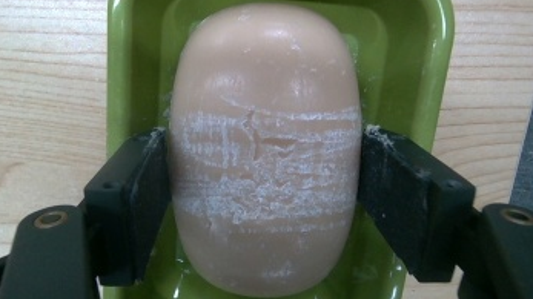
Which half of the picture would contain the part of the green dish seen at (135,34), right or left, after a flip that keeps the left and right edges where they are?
Left.
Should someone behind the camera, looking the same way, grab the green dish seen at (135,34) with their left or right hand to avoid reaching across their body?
Left.
